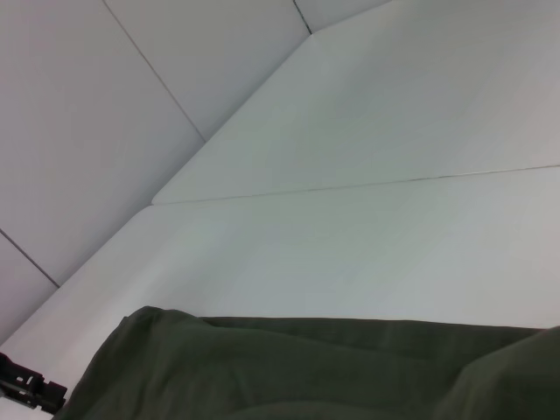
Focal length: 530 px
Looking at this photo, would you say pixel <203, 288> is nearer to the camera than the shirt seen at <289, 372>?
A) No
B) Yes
A
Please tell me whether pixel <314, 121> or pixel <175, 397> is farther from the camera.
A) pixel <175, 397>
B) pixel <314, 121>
B
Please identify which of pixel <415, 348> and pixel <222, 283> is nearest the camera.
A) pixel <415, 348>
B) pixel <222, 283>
A
